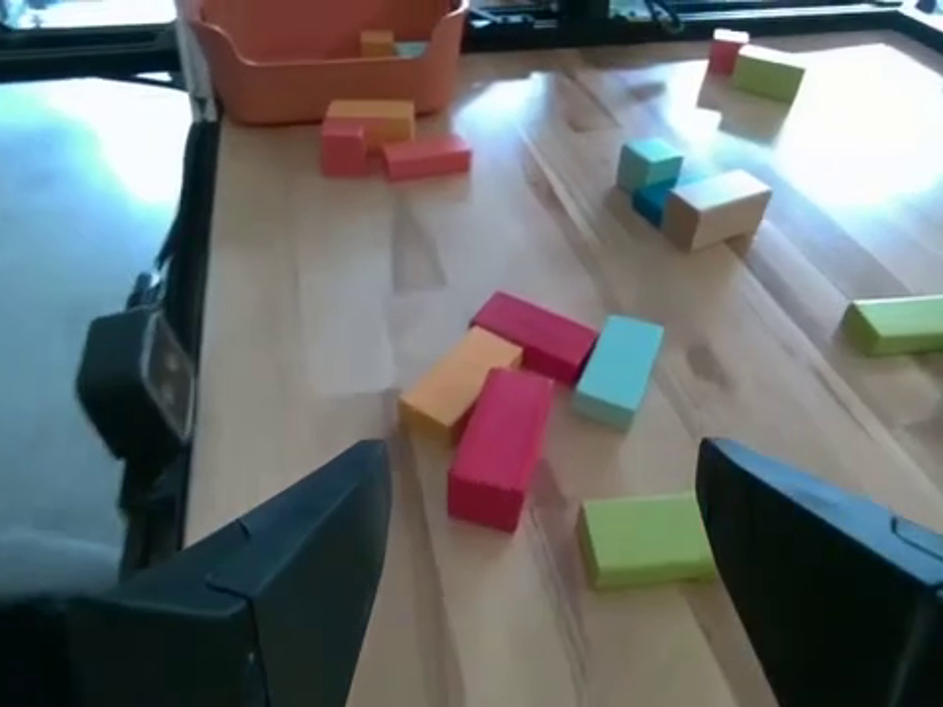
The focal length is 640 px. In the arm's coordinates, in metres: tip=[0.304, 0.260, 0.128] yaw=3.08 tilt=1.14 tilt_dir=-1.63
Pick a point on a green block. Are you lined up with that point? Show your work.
Green block: pixel (904, 325)
Spot straight below the gripper: below the image
Gap right in the image ≈ 0.204 m
Gap up in the image ≈ 0.183 m
Image right, in the arm's axes = (cos(yaw), sin(yaw)) = (cos(3.08), sin(3.08)) = (-0.998, 0.062)
Image up, in the arm's axes = (-sin(yaw), cos(yaw)) = (-0.062, -0.998)
Move = gap right · image right + gap up · image up = 0.204 · (-0.998, 0.062) + 0.183 · (-0.062, -0.998) = (-0.215, -0.170) m
Goal = tip + move = (0.304, 0.260) + (-0.215, -0.170) = (0.089, 0.090) m
Distance to move = √((-0.215)² + (-0.170)²) = 0.274 m
Lined up (within 0.02 m)? 0.274 ≥ 0.02, so no
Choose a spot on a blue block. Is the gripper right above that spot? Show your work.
Blue block: pixel (611, 383)
Spot straight below the gripper: below the image
Gap right in the image ≈ 0.043 m
Gap up in the image ≈ 0.135 m
Image right, in the arm's axes = (cos(yaw), sin(yaw)) = (cos(3.08), sin(3.08)) = (-0.998, 0.062)
Image up, in the arm's axes = (-sin(yaw), cos(yaw)) = (-0.062, -0.998)
Move = gap right · image right + gap up · image up = 0.043 · (-0.998, 0.062) + 0.135 · (-0.062, -0.998) = (-0.051, -0.132) m
Goal = tip + move = (0.304, 0.260) + (-0.051, -0.132) = (0.253, 0.128) m
Distance to move = √((-0.051)² + (-0.132)²) = 0.142 m
Lined up (within 0.02 m)? 0.142 ≥ 0.02, so no
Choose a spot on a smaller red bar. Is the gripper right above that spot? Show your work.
Smaller red bar: pixel (499, 448)
Spot straight below the gripper: below the image
Gap right in the image ≈ -0.009 m
Gap up in the image ≈ 0.087 m
Image right, in the arm's axes = (cos(yaw), sin(yaw)) = (cos(3.08), sin(3.08)) = (-0.998, 0.062)
Image up, in the arm's axes = (-sin(yaw), cos(yaw)) = (-0.062, -0.998)
Move = gap right · image right + gap up · image up = -0.009 · (-0.998, 0.062) + 0.087 · (-0.062, -0.998) = (0.004, -0.087) m
Goal = tip + move = (0.304, 0.260) + (0.004, -0.087) = (0.308, 0.173) m
Distance to move = √(0.004² + (-0.087)²) = 0.087 m
Lined up (within 0.02 m)? 0.087 ≥ 0.02, so no
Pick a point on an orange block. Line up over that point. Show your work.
Orange block: pixel (437, 401)
Spot straight below the gripper: below the image
Gap right in the image ≈ -0.037 m
Gap up in the image ≈ 0.121 m
Image right, in the arm's axes = (cos(yaw), sin(yaw)) = (cos(3.08), sin(3.08)) = (-0.998, 0.062)
Image up, in the arm's axes = (-sin(yaw), cos(yaw)) = (-0.062, -0.998)
Move = gap right · image right + gap up · image up = -0.037 · (-0.998, 0.062) + 0.121 · (-0.062, -0.998) = (0.029, -0.123) m
Goal = tip + move = (0.304, 0.260) + (0.029, -0.123) = (0.333, 0.137) m
Distance to move = √(0.029² + (-0.123)²) = 0.126 m
Lined up before moving (within 0.02 m)? 0.126 ≥ 0.02, so no
